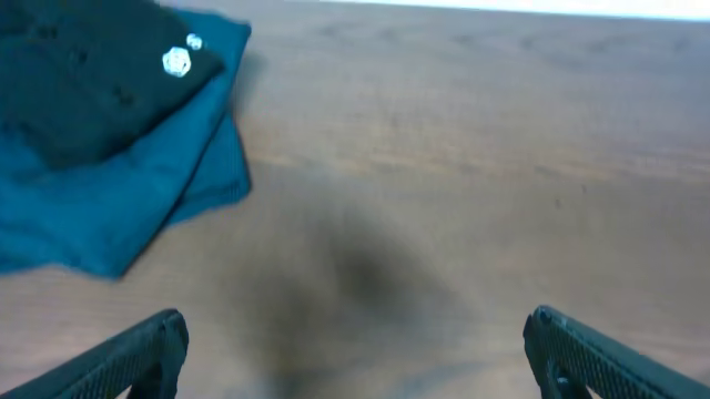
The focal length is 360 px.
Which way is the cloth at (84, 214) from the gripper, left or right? left
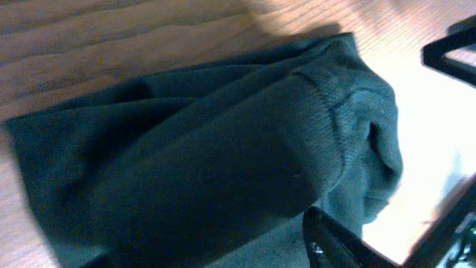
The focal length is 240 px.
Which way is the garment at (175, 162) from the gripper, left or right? left
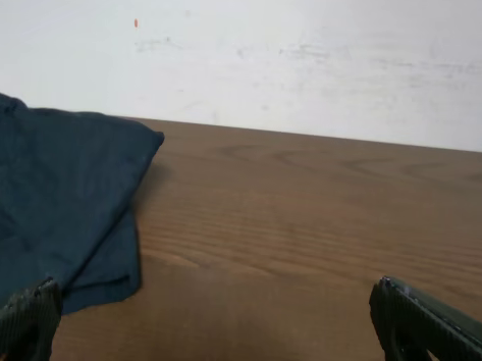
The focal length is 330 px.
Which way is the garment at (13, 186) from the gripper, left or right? left
